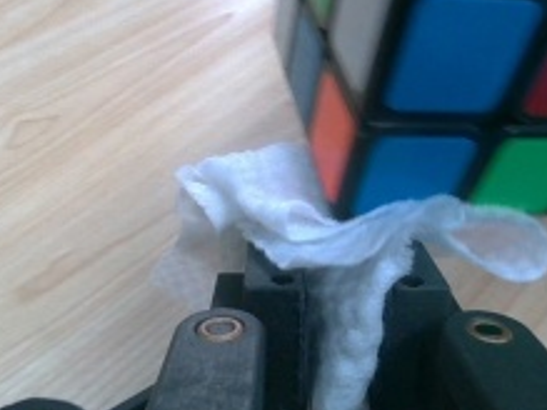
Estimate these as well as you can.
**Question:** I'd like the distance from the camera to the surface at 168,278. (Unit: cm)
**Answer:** Roughly 16.1 cm.

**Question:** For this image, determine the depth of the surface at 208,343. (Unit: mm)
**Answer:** The depth is 69 mm.

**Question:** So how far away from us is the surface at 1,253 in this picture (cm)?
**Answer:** I'd estimate 16.8 cm.

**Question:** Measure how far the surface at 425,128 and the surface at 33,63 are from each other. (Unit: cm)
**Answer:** roughly 19.5 cm

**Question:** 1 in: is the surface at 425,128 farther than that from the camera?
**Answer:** yes

